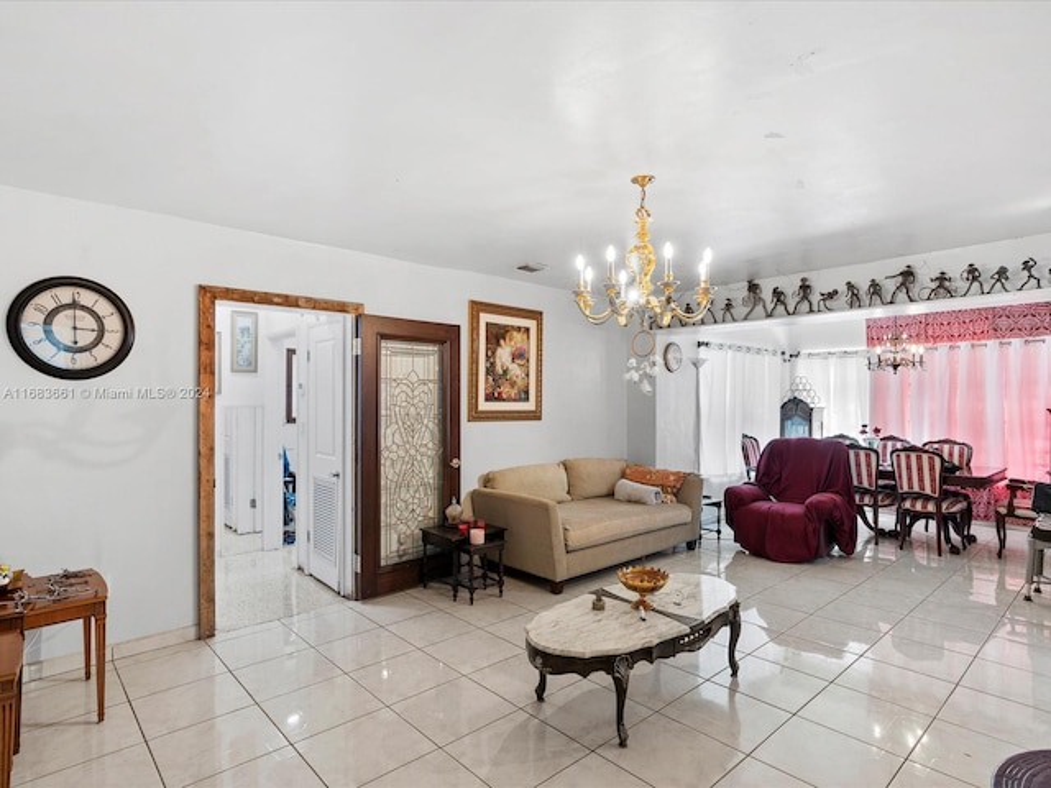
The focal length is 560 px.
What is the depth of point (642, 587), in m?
2.789
